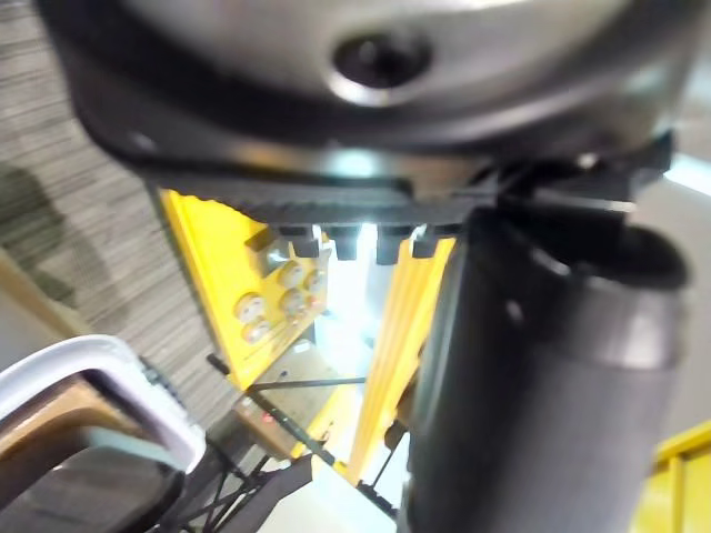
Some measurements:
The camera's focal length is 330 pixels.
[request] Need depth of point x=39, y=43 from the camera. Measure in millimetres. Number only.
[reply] 549
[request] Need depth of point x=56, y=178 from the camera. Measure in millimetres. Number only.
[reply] 684
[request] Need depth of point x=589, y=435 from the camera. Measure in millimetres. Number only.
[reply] 47
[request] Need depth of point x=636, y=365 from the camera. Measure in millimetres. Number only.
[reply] 44
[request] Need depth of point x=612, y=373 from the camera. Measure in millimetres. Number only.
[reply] 44
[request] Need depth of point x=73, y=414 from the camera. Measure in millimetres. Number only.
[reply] 323
